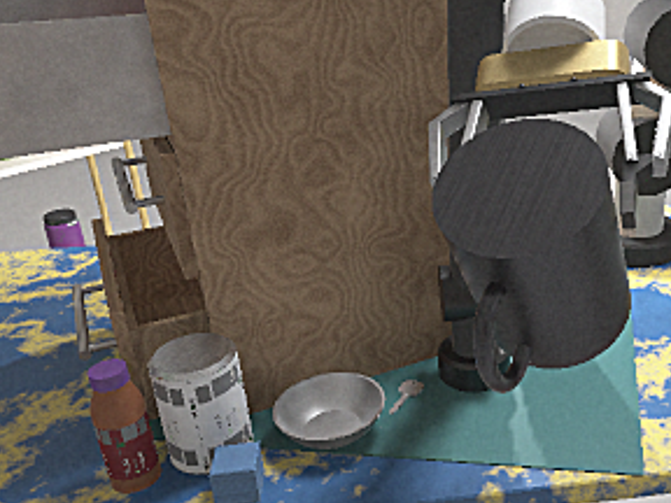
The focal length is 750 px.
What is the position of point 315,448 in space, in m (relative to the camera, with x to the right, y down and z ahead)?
(-0.016, 0.182, 0.719)

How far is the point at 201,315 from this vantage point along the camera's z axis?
30.25 inches

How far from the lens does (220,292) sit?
0.741 meters

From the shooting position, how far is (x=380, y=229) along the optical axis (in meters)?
0.769

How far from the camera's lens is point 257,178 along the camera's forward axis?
70.9cm

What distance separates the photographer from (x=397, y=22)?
2.272ft

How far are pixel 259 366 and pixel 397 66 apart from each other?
325 mm

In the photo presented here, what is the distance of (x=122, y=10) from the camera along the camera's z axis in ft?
2.863

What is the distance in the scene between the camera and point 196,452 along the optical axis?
2.342 feet

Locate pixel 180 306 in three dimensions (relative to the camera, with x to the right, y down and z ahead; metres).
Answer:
(-0.185, 0.068, 0.998)

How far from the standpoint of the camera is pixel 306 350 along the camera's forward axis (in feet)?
2.608

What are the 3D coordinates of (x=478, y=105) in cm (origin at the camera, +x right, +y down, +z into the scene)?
(9.2, -9.5, 48.1)

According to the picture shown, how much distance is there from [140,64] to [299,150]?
146mm

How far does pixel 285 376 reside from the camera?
0.798 m
